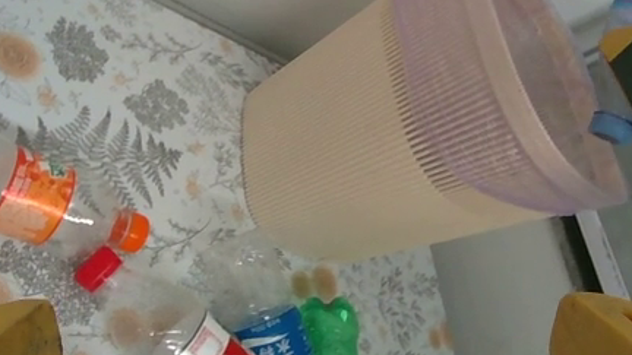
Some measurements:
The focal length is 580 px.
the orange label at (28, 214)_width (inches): 1.5
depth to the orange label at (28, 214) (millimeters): 361
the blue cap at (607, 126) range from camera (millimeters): 484
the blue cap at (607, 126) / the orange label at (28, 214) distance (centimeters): 45.3
